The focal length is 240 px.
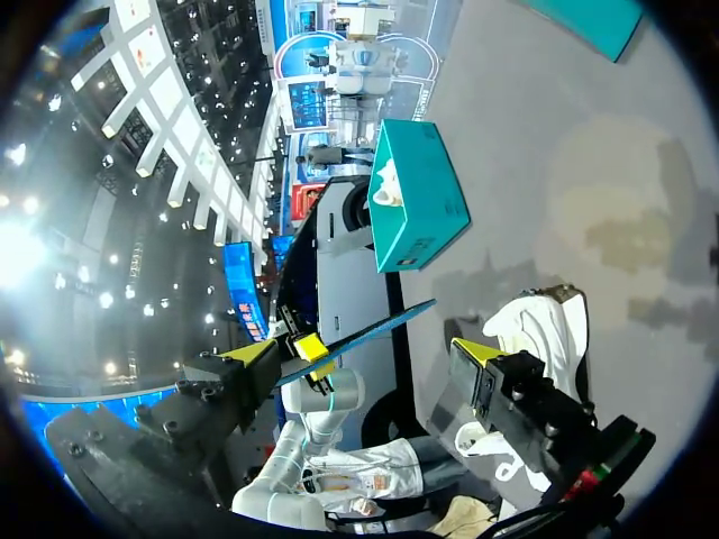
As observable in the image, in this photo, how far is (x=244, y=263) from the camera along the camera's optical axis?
18.618 ft

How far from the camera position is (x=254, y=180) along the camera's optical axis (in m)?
6.523

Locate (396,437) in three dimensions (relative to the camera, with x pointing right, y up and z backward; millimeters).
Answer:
(358, -2060, -2166)

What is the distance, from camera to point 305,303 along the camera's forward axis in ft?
9.106

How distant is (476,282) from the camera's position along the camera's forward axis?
44.7 centimetres

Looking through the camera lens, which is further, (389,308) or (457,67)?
(389,308)

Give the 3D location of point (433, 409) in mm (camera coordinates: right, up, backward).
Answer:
(233, -516, -675)

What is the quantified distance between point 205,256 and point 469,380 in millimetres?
6596

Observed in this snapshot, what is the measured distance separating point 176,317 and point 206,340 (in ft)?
3.608

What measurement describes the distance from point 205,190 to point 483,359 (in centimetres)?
682.8

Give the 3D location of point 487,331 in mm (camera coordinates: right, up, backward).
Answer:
(135, -81, -230)

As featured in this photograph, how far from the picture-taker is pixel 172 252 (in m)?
4.213

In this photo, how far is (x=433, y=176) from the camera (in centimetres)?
47.2

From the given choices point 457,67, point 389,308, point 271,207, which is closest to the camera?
point 457,67

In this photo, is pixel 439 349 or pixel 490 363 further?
pixel 439 349

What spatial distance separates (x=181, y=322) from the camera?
4.305m

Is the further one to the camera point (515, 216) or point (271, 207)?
point (271, 207)

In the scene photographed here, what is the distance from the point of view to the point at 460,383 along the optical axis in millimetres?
95

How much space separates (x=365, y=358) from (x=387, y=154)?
7.540 feet

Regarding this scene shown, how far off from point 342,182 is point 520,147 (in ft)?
10.338

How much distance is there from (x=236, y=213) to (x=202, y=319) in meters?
3.129

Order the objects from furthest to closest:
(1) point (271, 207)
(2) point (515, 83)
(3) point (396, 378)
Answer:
1. (1) point (271, 207)
2. (3) point (396, 378)
3. (2) point (515, 83)

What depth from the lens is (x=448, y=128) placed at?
0.470 m
